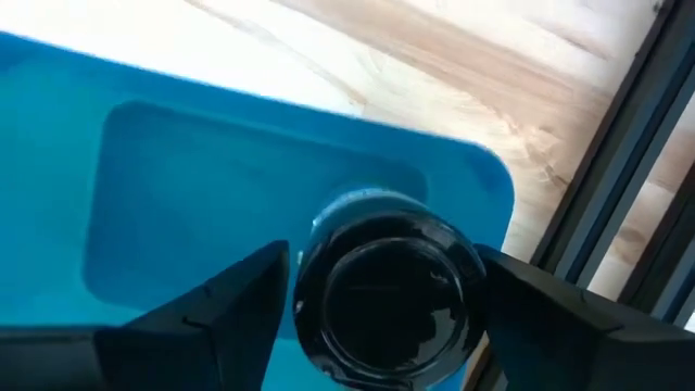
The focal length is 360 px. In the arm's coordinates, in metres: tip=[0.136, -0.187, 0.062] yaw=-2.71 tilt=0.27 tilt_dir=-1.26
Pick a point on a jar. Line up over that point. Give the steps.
Jar: pixel (387, 293)
Where the gripper would land: (382, 258)
Gap right in the picture ≈ -0.004 m
Gap up in the picture ≈ -0.001 m
Picture right, in the arm's axes = (cos(yaw), sin(yaw)) = (cos(-2.71), sin(-2.71)) = (-0.908, -0.418)
Picture up, in the arm's axes = (-sin(yaw), cos(yaw)) = (0.418, -0.908)
Move = gap right × picture right + gap up × picture up = -0.004 × (-0.908, -0.418) + (-0.001) × (0.418, -0.908) = (0.003, 0.003) m
Target = tip + move = (0.136, -0.187) + (0.003, 0.003) = (0.139, -0.184) m
Distance to move = √(0.003² + 0.003²) = 0.004 m
Lined up before moving (within 0.02 m)? 0.004 < 0.02, so yes
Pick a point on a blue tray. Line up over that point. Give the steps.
Blue tray: pixel (196, 173)
Where the gripper would land: (382, 258)
Gap right in the picture ≈ -0.087 m
Gap up in the picture ≈ 0.025 m
Picture right, in the arm's axes = (cos(yaw), sin(yaw)) = (cos(-2.71), sin(-2.71)) = (-0.908, -0.418)
Picture up, in the arm's axes = (-sin(yaw), cos(yaw)) = (0.418, -0.908)
Move = gap right × picture right + gap up × picture up = -0.087 × (-0.908, -0.418) + 0.025 × (0.418, -0.908) = (0.089, 0.014) m
Target = tip + move = (0.136, -0.187) + (0.089, 0.014) = (0.225, -0.173) m
Distance to move = √(0.089² + 0.014²) = 0.090 m
Lined up before moving (within 0.02 m)? 0.090 ≥ 0.02, so no
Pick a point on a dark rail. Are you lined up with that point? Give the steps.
Dark rail: pixel (619, 163)
Where the gripper would land: (382, 258)
Gap right in the picture ≈ 0.119 m
Gap up in the picture ≈ 0.030 m
Picture right, in the arm's axes = (cos(yaw), sin(yaw)) = (cos(-2.71), sin(-2.71)) = (-0.908, -0.418)
Picture up, in the arm's axes = (-sin(yaw), cos(yaw)) = (0.418, -0.908)
Move = gap right × picture right + gap up × picture up = 0.119 × (-0.908, -0.418) + 0.030 × (0.418, -0.908) = (-0.096, -0.077) m
Target = tip + move = (0.136, -0.187) + (-0.096, -0.077) = (0.040, -0.264) m
Distance to move = √((-0.096)² + (-0.077)²) = 0.123 m
Lined up (within 0.02 m)? 0.123 ≥ 0.02, so no
